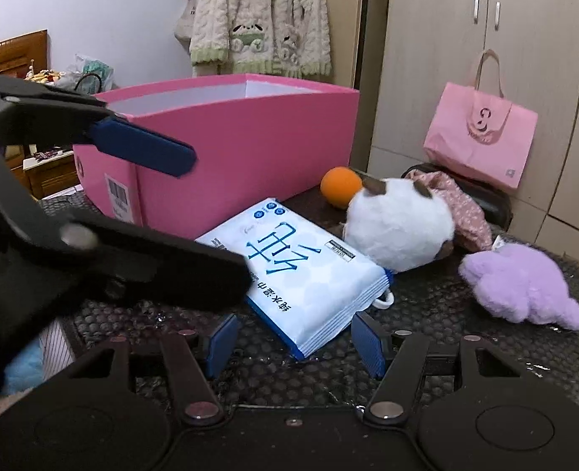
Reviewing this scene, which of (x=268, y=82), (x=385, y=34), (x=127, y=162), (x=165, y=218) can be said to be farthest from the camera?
(x=385, y=34)

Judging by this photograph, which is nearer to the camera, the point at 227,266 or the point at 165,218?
the point at 227,266

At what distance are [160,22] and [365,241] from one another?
1612 millimetres

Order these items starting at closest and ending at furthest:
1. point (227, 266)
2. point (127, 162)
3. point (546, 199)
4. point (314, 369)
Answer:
point (227, 266), point (314, 369), point (127, 162), point (546, 199)

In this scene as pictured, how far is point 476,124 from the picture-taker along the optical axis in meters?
0.76

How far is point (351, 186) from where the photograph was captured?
29.5 cm

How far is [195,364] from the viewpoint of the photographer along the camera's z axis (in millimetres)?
76

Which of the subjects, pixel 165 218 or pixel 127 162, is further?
pixel 165 218

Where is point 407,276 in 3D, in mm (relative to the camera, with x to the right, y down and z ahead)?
(91, 31, 227)

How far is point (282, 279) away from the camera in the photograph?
0.19 meters

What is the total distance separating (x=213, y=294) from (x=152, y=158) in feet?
0.32

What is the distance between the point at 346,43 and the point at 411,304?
124.2 cm

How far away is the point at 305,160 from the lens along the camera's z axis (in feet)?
1.05

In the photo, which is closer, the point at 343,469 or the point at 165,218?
the point at 343,469

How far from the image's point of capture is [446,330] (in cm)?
17.7

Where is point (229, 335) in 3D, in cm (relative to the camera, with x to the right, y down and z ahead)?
(-2.4, 3.9, 11.7)

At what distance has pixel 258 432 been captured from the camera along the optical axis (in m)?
0.05

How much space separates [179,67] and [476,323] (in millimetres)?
1696

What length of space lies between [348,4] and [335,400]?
137.0 cm

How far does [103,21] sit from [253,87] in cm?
123.9

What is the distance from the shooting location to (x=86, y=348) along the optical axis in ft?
0.49

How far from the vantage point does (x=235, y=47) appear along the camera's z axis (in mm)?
917

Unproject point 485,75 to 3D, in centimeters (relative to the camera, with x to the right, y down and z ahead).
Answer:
(61.8, -51.7, 75.7)
